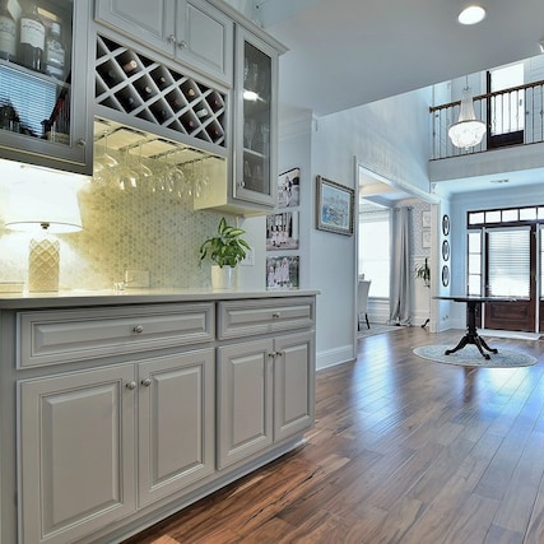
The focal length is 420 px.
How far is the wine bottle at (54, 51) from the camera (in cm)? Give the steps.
Endpoints: (56, 22), (54, 77)
True size ≈ 21.1 cm
Apparent size = √((56 - 54)² + (77 - 22)²) = 55 px
Depth = focal length · true size / apparent size = 420 · 21.1 / 55 = 161.1 cm
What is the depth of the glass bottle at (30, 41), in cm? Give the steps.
Endpoints: (33, 3), (30, 69)
True size ≈ 24.5 cm
Apparent size = √((33 - 30)² + (69 - 3)²) = 66 px
Depth = focal length · true size / apparent size = 420 · 24.5 / 66 = 155.9 cm
